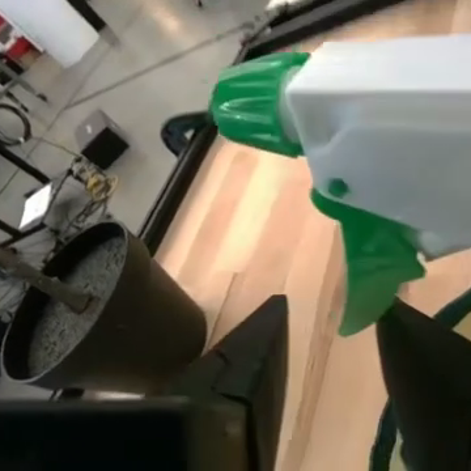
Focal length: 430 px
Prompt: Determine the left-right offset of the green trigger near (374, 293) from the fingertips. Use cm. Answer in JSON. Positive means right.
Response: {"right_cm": 1.0}

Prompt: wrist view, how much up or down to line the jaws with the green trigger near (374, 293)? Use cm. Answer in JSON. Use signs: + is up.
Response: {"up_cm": 0.6}

